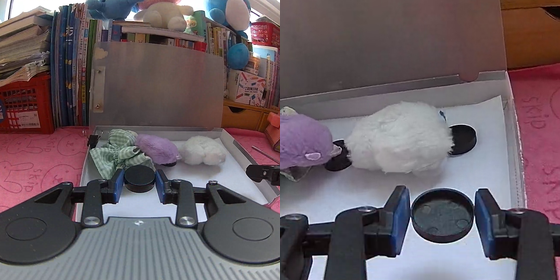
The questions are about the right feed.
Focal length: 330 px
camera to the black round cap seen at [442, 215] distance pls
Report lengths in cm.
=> 14.7 centimetres
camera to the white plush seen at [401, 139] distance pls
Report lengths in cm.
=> 24.2 centimetres
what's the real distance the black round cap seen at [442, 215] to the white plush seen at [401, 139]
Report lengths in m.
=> 0.104 metres
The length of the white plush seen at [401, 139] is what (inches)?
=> 3.4 inches
